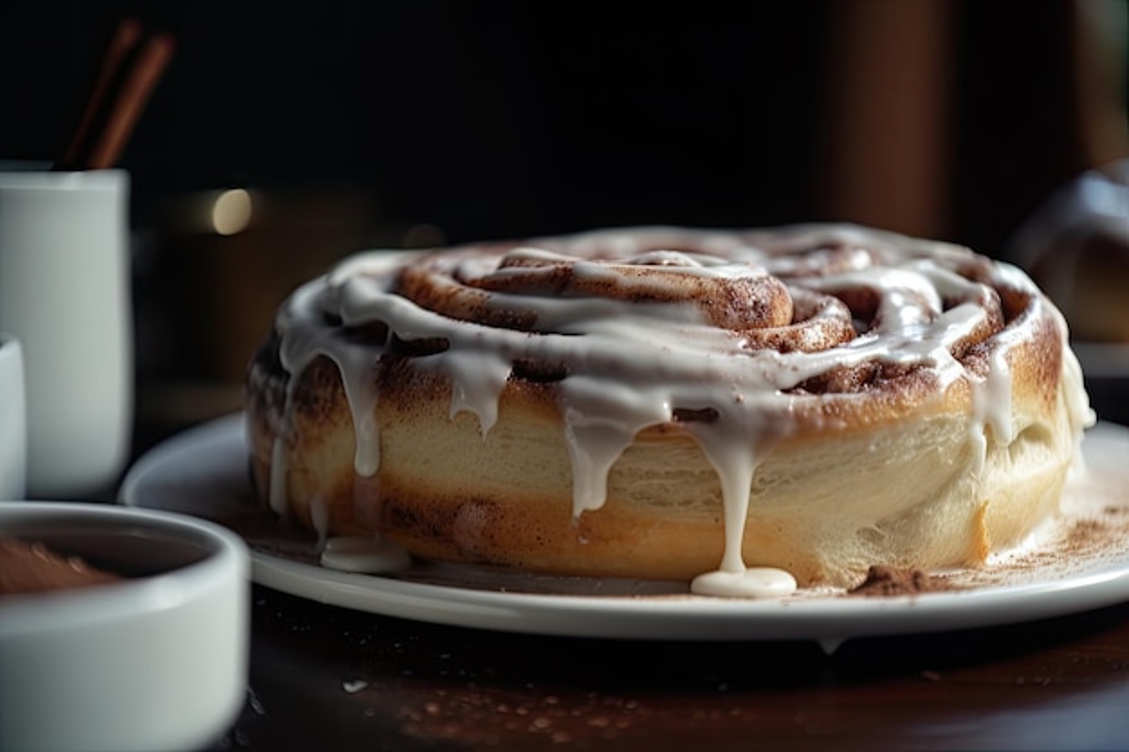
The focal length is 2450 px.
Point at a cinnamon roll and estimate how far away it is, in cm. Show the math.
Location: (673, 406)
Opposite edges: (247, 406), (1092, 413)
Span in pixels = sqrt((1092 - 247)**2 + (413 - 406)**2) = 845 px
True span ~ 11.5 cm
Distance = focal length * true span / span in pixels = 2450 * 11.5 / 845 = 33.3 cm
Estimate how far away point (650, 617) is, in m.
0.30
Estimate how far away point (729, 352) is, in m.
0.33
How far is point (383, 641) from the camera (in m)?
0.32
